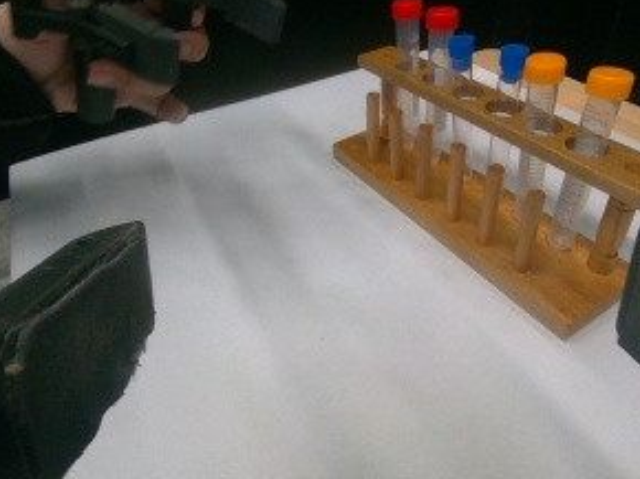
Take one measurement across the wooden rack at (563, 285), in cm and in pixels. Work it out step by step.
Real size: about 19.5 cm
Opposite edges: (366, 126), (617, 252)
Size in the image = sqrt((617 - 366)^2 + (252 - 126)^2) = 281 px
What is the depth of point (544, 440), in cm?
22.6
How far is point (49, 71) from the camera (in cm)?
31.4
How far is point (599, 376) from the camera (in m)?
0.250
